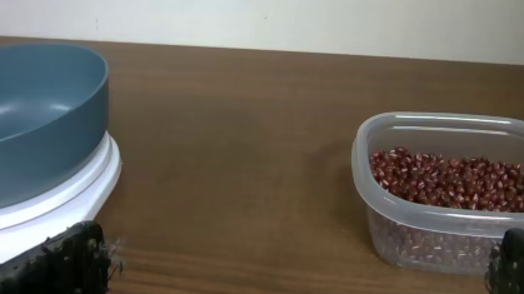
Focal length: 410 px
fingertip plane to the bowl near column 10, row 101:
25.5 cm
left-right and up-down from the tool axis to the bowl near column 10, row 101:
26.8 cm to the left and 8.4 cm down
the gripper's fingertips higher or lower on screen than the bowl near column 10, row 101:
lower
